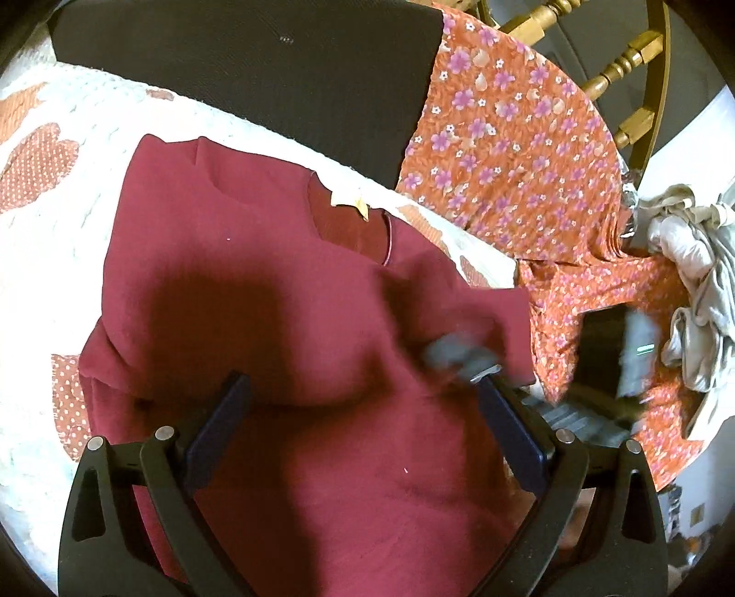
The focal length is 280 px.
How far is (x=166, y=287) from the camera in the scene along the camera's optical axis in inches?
4.89

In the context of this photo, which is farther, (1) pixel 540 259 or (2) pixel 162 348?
(1) pixel 540 259

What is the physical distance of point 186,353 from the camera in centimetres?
12.0

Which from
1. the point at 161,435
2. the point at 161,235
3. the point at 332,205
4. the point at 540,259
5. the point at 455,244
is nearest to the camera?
the point at 161,435

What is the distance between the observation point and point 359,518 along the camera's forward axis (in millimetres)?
135

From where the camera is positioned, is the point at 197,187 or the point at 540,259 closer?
the point at 197,187

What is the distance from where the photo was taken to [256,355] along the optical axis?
0.146m

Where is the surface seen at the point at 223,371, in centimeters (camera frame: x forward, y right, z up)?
(13.0, -7.2, -3.7)

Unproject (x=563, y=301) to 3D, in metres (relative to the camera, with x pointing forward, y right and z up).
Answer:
(0.575, 0.494, -0.001)

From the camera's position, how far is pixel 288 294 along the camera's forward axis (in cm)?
17.5

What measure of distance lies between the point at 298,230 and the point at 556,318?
2.130 feet

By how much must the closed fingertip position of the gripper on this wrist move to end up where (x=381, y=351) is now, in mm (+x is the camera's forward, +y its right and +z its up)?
(71, 13, -2)

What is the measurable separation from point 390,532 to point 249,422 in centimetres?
11.7

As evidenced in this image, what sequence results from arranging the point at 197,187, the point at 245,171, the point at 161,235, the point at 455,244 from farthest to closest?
1. the point at 455,244
2. the point at 245,171
3. the point at 197,187
4. the point at 161,235

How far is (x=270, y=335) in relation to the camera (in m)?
0.156

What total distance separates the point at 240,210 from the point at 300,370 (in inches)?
4.53

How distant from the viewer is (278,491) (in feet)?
0.393

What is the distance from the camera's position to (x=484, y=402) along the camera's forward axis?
0.106 meters

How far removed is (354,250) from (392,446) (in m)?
0.165

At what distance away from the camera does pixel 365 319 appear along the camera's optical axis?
20.5cm

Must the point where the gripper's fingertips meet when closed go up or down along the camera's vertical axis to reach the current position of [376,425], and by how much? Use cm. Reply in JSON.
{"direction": "down", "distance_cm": 5.0}

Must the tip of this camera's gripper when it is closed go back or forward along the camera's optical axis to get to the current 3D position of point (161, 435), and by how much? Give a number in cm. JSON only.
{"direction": "back", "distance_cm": 6.8}

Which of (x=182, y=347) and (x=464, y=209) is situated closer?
(x=182, y=347)

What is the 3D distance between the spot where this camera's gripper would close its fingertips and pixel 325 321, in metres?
0.062

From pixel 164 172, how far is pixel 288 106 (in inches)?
8.07

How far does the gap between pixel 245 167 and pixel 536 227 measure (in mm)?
581

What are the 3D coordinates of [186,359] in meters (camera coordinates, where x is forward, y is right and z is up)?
(0.119, -0.089, -0.029)
